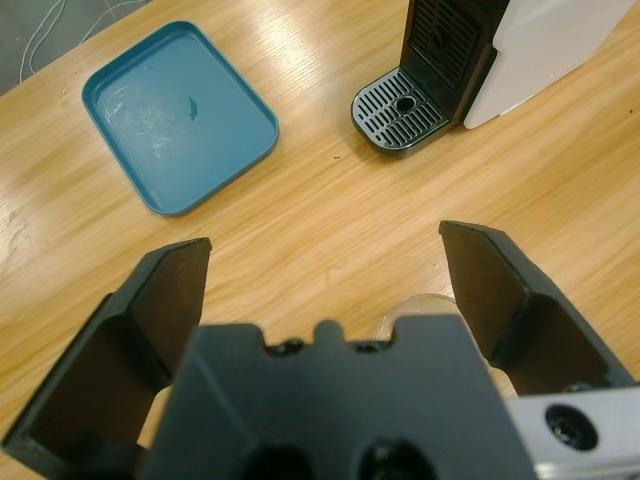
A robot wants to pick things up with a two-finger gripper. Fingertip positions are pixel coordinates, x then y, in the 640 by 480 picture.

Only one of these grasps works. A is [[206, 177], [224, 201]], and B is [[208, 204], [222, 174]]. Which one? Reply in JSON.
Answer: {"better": "A", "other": "slips"}

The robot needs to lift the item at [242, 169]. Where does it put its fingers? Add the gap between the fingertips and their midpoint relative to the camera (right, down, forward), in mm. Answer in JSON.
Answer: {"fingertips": [[225, 80], [244, 67]], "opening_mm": 28, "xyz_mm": [-110, -223, 357]}

